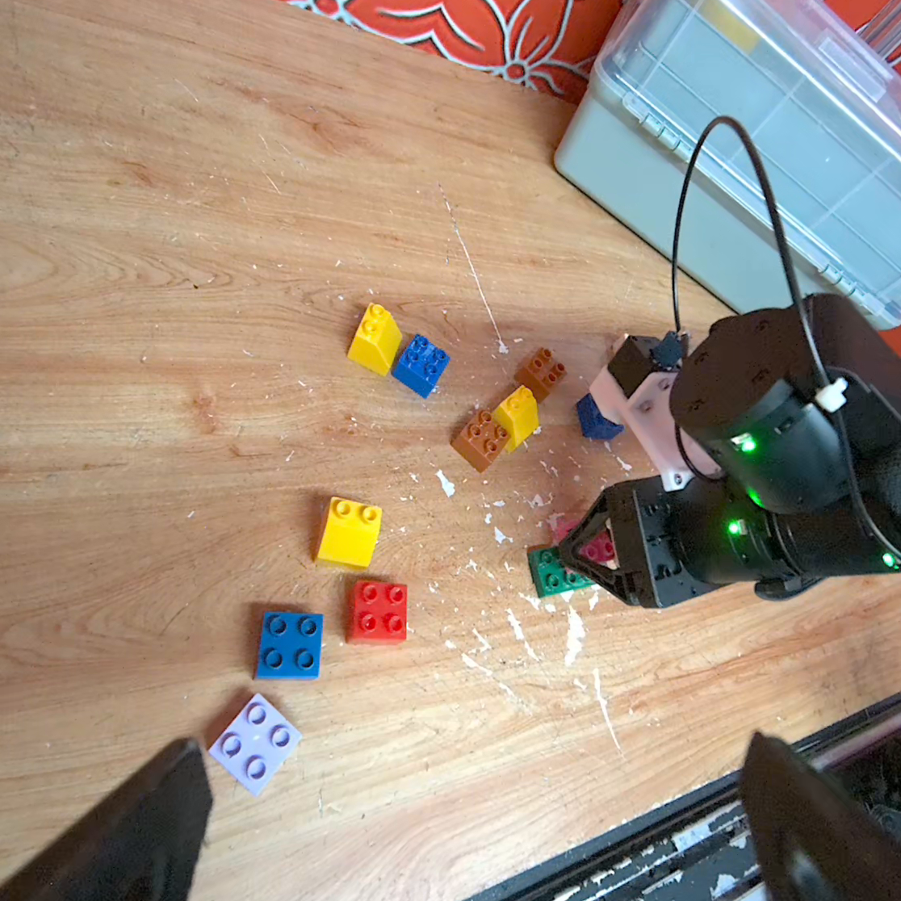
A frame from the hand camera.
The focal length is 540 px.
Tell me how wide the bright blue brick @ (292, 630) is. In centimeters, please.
3.2 centimeters
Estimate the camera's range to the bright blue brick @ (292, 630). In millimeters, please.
295 millimeters
